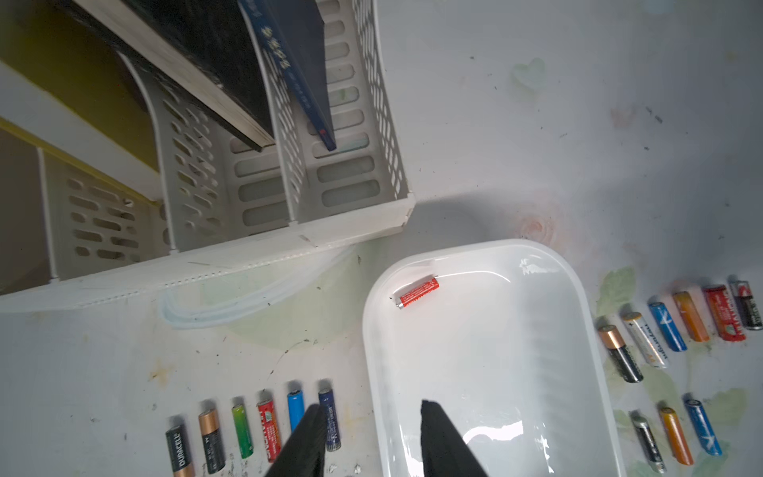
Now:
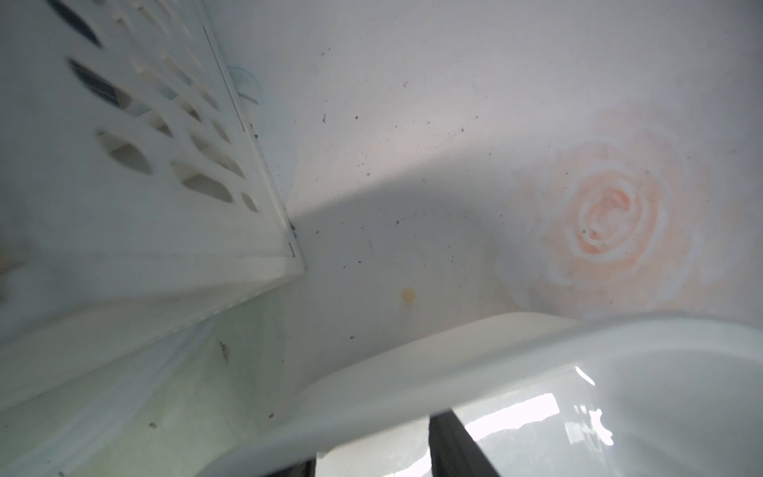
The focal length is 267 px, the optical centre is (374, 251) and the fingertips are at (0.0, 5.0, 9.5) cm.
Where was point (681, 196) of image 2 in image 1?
[562, 229]
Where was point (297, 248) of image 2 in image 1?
[410, 214]
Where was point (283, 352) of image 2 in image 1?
[386, 263]
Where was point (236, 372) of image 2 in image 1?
[363, 268]
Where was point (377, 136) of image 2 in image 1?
[441, 181]
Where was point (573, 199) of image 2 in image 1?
[519, 222]
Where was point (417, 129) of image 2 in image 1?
[458, 182]
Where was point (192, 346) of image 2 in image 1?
[344, 255]
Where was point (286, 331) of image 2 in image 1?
[389, 255]
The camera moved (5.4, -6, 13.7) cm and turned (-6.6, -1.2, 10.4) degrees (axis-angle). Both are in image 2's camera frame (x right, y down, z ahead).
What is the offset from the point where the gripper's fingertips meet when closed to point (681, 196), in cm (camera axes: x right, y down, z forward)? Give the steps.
Same point in image 1: (562, 229)
Lens distortion: small
With the camera's turn undone = (562, 229) rotated by (6.6, 1.2, -10.4) degrees = (565, 161)
Parallax in x = 565 − 681 = -116 px
Pixels from centre = 565 − 374 = 191 px
Depth = (focal length × move right − pixels from centre × move ahead) ÷ parallax = (267 × 5.4 − 191 × 13.7) ÷ (-116) = (1441.8 − 2616.7) ÷ (-116) = -1174.9 ÷ (-116) = 10.1 cm
Right of the camera = (x − centre x) × depth ÷ focal length = (681 − 374) × 10.1 ÷ 267 = 11.6 cm
Down from the camera = (y − centre y) × depth ÷ focal length = (196 − 251) × 10.1 ÷ 267 = -2.1 cm
Offset = (right, down, depth) − fingertips = (11.6, -2.1, 10.1) − (0.0, 5.0, 9.5) = (11.6, -7.1, 0.6) cm
Between the fingers? no
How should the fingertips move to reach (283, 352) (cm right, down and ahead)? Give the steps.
Same point in image 1: (386, 263)
Lens distortion: small
With the camera's turn undone = (386, 263) rotated by (6.6, 1.2, -10.4) degrees = (391, 229)
Parallax in y = 229 − 352 = -123 px
Pixels from centre = 229 − 251 = -22 px
Depth = (focal length × move down − pixels from centre × move ahead) ÷ parallax = (267 × (-6) − (-22) × 13.7) ÷ (-123) = (-1602 − (-301.4)) ÷ (-123) = -1300.6 ÷ (-123) = 10.6 cm
Right of the camera ≈ -3.6 cm
Down from the camera ≈ 3.7 cm
Offset = (right, down, depth) − fingertips = (-3.6, 3.7, 10.6) − (0.0, 5.0, 9.5) = (-3.6, -1.3, 1.1) cm
Between the fingers? no
